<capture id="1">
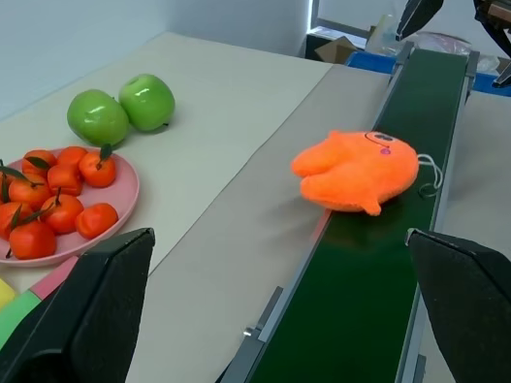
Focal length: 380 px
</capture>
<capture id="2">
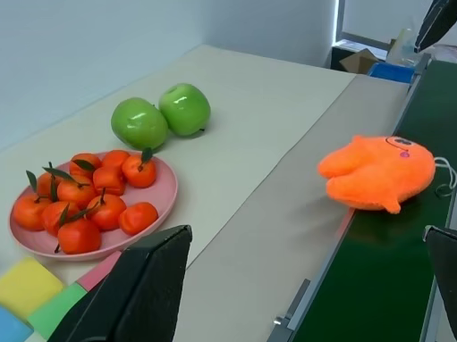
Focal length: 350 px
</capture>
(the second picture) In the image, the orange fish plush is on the right.
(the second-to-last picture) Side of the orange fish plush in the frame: right.
